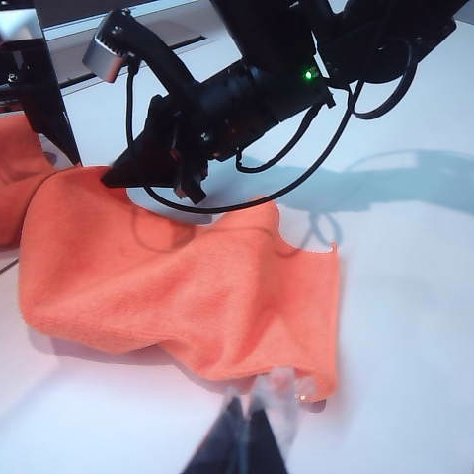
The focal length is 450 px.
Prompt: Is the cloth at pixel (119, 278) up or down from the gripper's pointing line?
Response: Move the gripper down.

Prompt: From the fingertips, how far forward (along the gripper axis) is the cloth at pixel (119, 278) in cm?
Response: Roughly 17.9 cm.

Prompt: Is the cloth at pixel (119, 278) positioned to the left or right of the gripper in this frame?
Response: Going by the photo, left.

